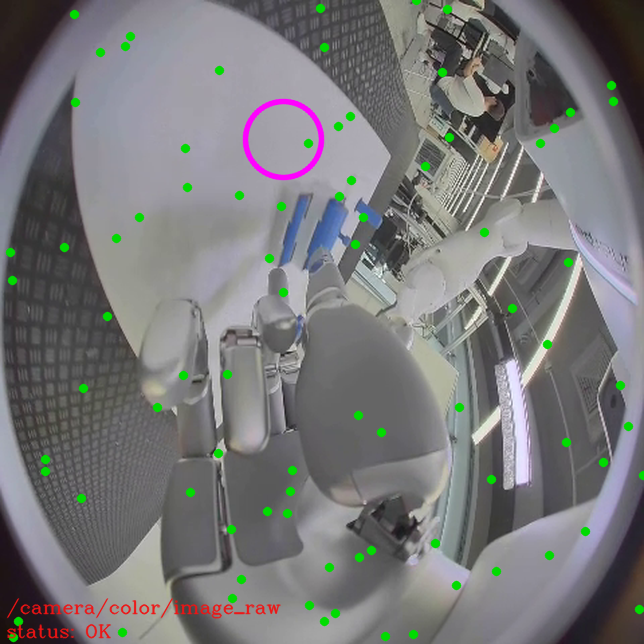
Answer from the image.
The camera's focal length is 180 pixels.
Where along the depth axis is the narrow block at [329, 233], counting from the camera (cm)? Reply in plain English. About 15.6 cm from the camera.
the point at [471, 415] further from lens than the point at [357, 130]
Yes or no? yes
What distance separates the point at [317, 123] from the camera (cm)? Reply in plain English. About 9.8 cm from the camera.
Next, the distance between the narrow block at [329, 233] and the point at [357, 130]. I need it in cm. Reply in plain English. Around 9.4 cm.
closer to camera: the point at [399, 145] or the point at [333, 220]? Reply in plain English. The point at [333, 220] is in front.
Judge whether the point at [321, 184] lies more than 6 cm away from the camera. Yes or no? yes
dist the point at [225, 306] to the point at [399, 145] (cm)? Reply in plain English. roughly 39.5 cm
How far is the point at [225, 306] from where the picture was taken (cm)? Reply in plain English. Roughly 13.5 cm.
